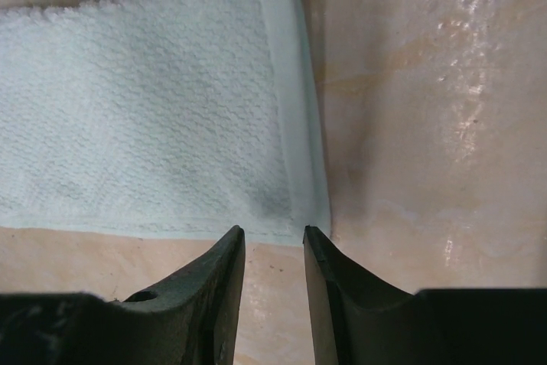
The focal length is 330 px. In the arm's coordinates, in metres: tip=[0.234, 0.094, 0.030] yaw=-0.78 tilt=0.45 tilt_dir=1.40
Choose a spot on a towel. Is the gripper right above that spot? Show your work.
Towel: pixel (141, 126)
Spot straight below the gripper: (286, 211)
Offset right in the picture ≈ -0.069 m
Offset up in the picture ≈ 0.039 m
Picture right, in the arm's axes = (cos(yaw), sin(yaw)) = (cos(-0.78), sin(-0.78)) = (0.711, -0.703)
Picture up, in the arm's axes = (-sin(yaw), cos(yaw)) = (0.703, 0.711)
Move = offset right · picture right + offset up · picture up = -0.069 · (0.711, -0.703) + 0.039 · (0.703, 0.711) = (-0.022, 0.076) m
New position = tip + move = (0.234, 0.094) + (-0.022, 0.076) = (0.212, 0.170) m
Distance to move = √((-0.022)² + 0.076²) = 0.079 m
Lined up (within 0.02 m)? 0.079 ≥ 0.02, so no
